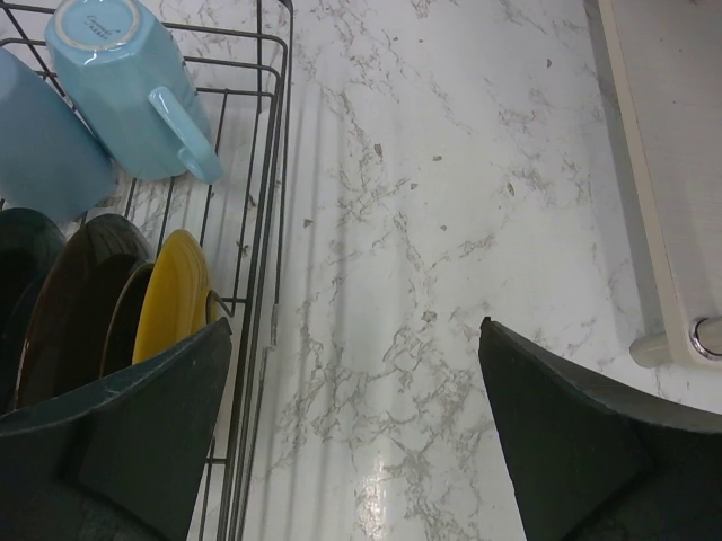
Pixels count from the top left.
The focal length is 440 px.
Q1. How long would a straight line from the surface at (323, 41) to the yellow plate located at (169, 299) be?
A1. 14.0 inches

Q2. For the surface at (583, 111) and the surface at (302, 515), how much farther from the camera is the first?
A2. 6.2 inches

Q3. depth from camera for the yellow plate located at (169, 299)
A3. 7.9 inches

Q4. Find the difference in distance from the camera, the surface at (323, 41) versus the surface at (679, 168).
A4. 3.6 inches

